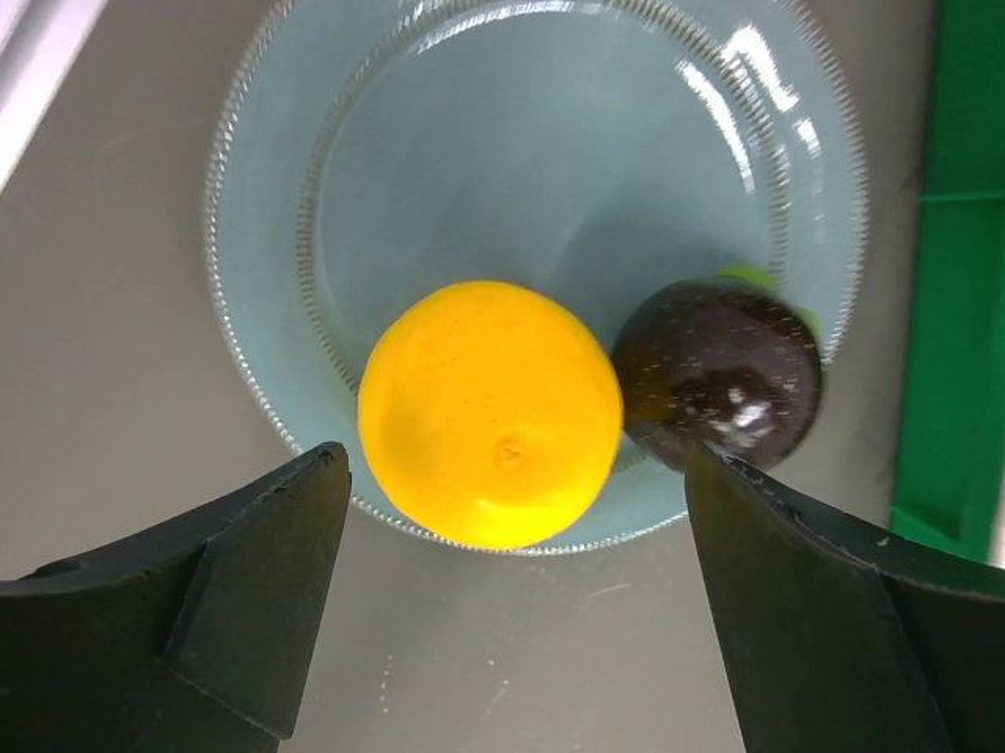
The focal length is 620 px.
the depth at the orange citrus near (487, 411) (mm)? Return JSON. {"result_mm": 151}
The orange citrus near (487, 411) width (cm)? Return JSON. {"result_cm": 7.2}
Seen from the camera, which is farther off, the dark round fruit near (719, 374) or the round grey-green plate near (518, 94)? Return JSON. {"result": "round grey-green plate"}
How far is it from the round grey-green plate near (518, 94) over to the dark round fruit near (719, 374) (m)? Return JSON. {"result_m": 0.111}
